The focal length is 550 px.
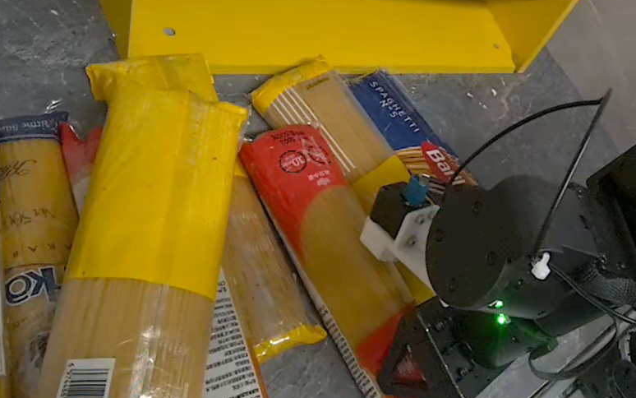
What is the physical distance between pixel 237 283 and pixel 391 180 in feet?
0.56

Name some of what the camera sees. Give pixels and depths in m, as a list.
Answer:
- red pasta bag (320, 210): 0.463 m

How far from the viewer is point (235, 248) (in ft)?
1.46

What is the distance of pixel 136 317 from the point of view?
358 millimetres

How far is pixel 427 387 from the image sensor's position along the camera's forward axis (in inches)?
14.87

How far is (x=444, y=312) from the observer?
34.7 cm

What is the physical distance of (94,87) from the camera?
1.710 feet

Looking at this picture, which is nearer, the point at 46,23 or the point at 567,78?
the point at 46,23

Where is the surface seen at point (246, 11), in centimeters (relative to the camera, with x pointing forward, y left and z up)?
(61.8, 6.2, 17.5)

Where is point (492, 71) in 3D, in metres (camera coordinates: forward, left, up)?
(0.741, -0.242, 0.165)

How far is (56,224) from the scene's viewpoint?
0.41 metres

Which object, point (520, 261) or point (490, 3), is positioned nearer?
point (520, 261)

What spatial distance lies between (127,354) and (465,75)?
1.735 ft

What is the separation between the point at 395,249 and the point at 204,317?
0.13 metres

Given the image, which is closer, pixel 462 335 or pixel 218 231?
pixel 462 335

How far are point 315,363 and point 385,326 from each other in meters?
0.06

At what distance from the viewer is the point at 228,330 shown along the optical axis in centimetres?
39.6

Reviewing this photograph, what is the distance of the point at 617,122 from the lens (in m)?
0.81
